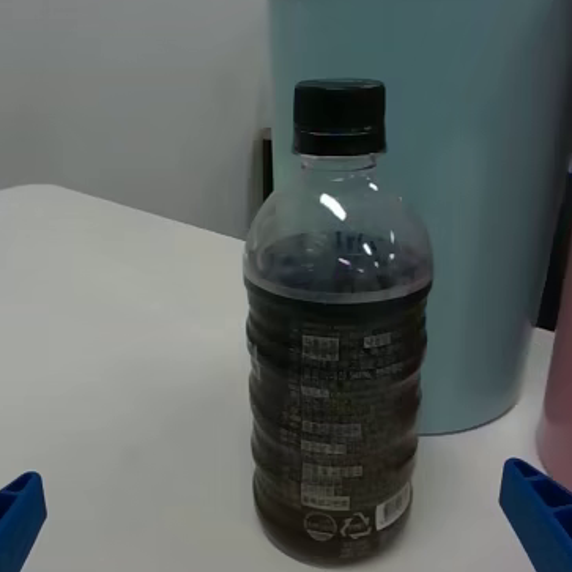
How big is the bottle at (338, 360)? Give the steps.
Real size ≈ 17.9 cm
Endpoints: (338, 81), (338, 561)
Size in the image = 561 - 81 = 480 px
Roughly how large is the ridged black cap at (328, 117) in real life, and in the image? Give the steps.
Real size ≈ 2.9 cm
Endpoints: (293, 117), (383, 117)
Size in the image = 383 - 293 = 90 px
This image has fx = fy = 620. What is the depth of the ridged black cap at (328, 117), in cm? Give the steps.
Distance = focal length · real size / size in the image = 620 · 2.9 / 90 = 20.0 cm
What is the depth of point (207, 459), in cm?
31.3
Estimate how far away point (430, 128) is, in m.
0.255
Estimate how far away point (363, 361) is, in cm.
20.7
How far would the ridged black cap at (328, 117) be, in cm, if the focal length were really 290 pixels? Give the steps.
Distance = focal length · real size / size in the image = 290 · 2.9 / 90 = 9.3 cm
